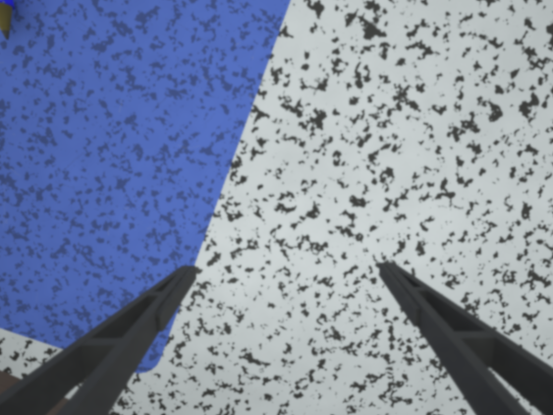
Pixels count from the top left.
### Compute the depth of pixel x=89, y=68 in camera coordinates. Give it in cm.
18.8 centimeters

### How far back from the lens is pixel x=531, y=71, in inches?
7.1 inches

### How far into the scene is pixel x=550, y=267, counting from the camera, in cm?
20.3 centimeters

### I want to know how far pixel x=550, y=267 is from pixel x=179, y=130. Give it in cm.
24.9 centimeters

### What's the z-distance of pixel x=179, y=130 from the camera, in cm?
19.3 centimeters

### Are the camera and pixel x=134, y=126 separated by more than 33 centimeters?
no

